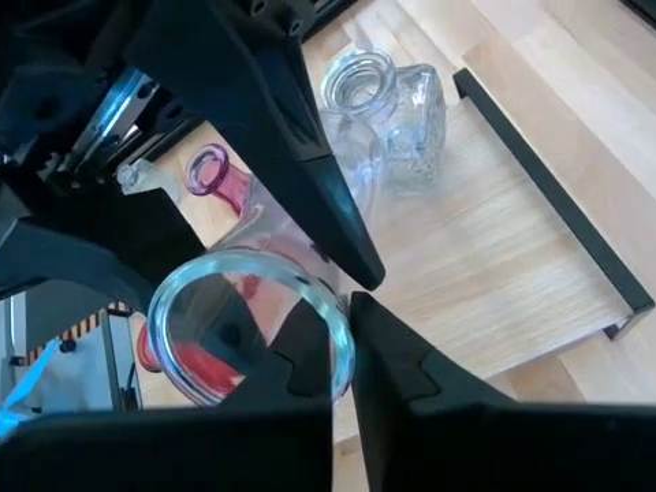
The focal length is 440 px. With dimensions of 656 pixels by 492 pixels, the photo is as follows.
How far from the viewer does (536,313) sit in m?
0.309

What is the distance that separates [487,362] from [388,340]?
26.1 centimetres

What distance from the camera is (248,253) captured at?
4.09 inches

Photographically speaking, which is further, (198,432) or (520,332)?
(520,332)

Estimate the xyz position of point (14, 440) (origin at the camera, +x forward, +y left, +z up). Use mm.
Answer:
(33, 25, -15)

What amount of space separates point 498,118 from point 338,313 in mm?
326

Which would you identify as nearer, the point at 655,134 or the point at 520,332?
the point at 520,332

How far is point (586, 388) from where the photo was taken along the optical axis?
0.406 meters

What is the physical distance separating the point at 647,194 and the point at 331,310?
452 mm

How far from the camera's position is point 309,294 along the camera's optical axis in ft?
0.323

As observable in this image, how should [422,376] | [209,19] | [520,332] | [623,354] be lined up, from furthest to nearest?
[623,354]
[520,332]
[209,19]
[422,376]

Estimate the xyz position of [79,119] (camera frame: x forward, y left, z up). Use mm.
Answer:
(121, 72, 37)

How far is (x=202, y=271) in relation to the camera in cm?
10.2

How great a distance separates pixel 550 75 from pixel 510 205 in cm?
25.6

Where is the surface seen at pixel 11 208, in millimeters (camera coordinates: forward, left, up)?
(120, 92, 11)

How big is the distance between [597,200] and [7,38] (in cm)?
48.7

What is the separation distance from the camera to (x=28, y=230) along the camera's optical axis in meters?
0.121

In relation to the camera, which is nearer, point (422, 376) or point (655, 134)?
point (422, 376)

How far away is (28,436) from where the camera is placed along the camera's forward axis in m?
0.033

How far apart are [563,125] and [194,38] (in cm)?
47.8

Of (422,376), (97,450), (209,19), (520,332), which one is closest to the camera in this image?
(97,450)

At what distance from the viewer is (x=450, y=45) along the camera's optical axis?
0.579 metres

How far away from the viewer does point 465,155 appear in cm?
36.8
